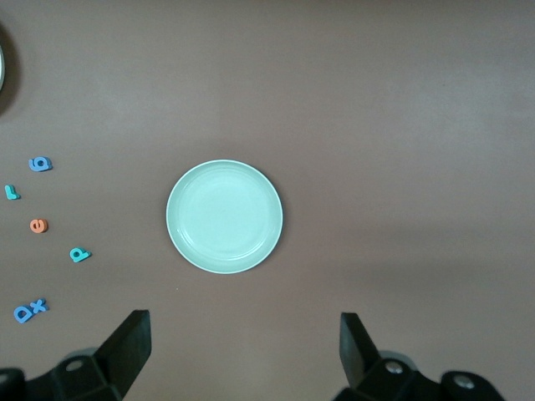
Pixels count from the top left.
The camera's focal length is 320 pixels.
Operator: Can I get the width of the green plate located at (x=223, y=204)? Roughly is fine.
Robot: around 20 cm
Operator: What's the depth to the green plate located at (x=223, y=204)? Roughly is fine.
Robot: around 57 cm
